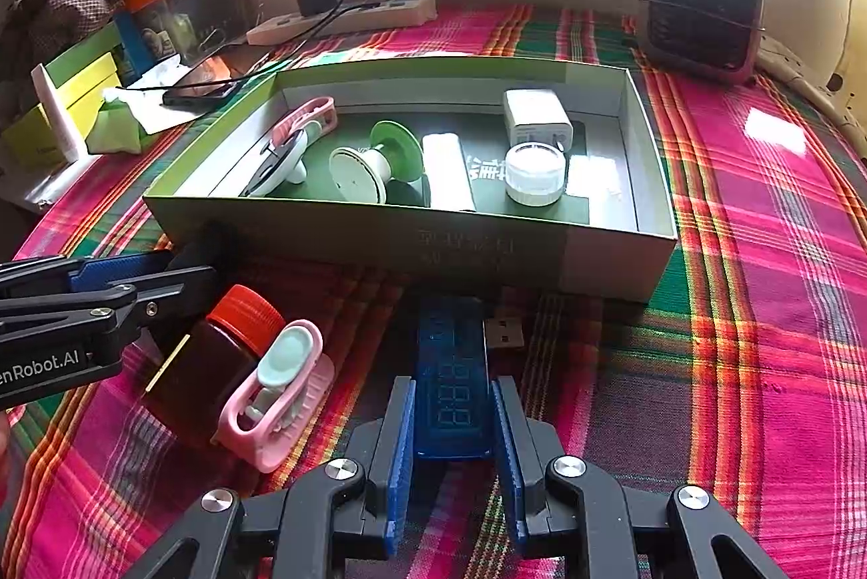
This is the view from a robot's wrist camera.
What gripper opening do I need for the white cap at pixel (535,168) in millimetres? Somewhere near 27 millimeters.
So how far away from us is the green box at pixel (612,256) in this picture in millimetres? It's about 131 millimeters away.
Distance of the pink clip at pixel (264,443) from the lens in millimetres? Roughly 109 millimeters.
